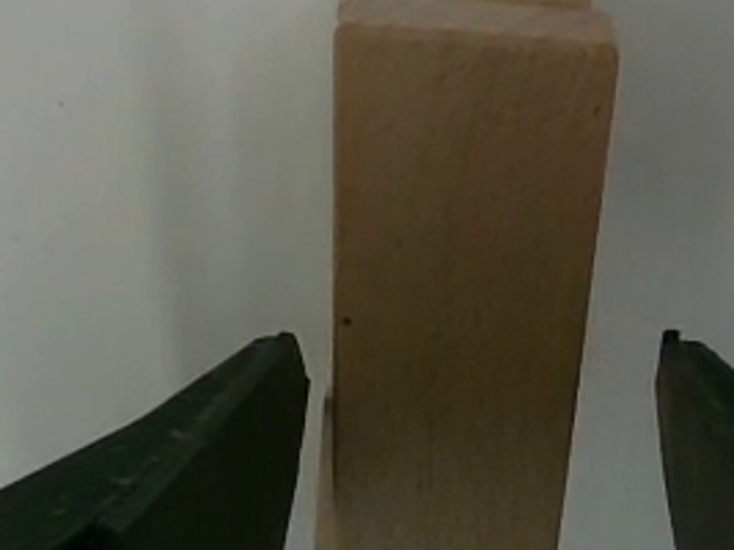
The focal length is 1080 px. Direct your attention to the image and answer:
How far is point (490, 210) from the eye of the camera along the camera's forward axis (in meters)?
0.117

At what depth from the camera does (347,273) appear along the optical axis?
4.84 inches

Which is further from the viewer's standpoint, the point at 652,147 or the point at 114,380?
the point at 114,380

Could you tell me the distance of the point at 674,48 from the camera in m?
0.149

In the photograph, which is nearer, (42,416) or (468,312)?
(468,312)

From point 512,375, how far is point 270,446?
0.032m

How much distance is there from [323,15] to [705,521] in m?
0.088

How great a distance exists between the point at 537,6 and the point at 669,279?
6.5cm

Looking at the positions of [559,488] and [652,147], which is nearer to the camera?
[559,488]

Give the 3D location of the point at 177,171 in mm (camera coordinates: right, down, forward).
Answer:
(-29, -16, 171)

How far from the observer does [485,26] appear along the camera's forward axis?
0.361 feet

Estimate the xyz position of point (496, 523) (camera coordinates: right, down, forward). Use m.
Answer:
(0.017, 0.032, 0.138)

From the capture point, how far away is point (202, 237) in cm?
17.6

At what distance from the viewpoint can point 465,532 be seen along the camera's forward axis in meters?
0.140

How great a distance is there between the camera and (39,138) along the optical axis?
172 millimetres

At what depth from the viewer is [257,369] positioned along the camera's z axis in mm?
136

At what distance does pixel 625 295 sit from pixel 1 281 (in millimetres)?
102
